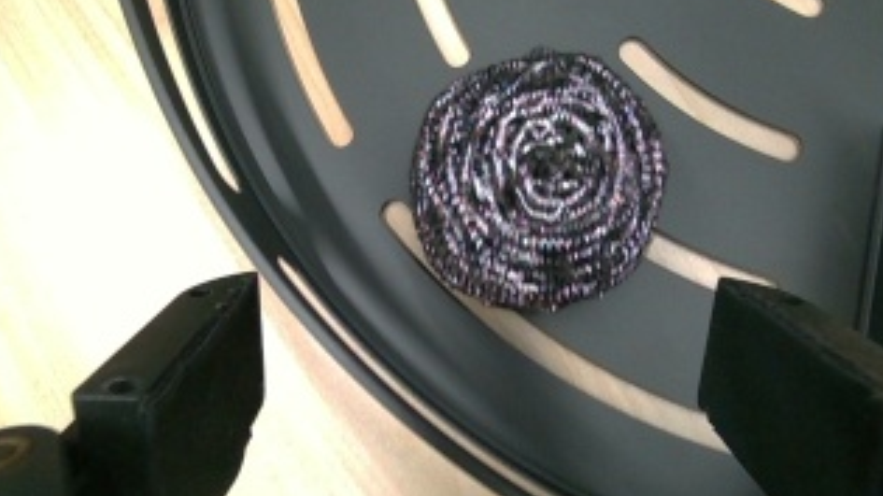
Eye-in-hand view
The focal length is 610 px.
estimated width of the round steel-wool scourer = 6 cm
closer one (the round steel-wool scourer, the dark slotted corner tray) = the round steel-wool scourer
